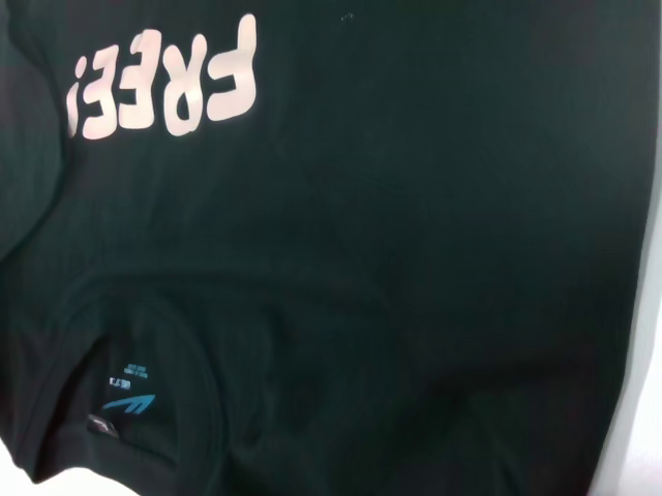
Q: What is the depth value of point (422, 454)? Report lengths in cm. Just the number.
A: 21.9
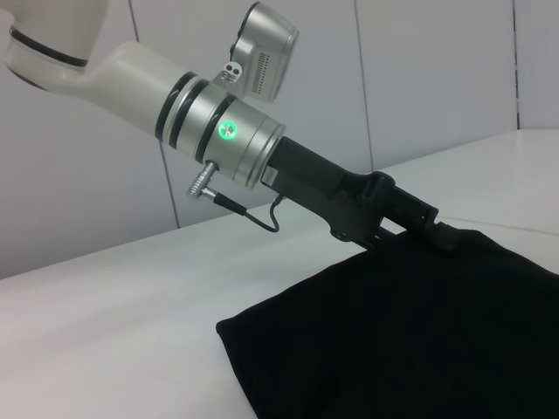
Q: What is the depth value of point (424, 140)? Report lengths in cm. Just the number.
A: 102.8
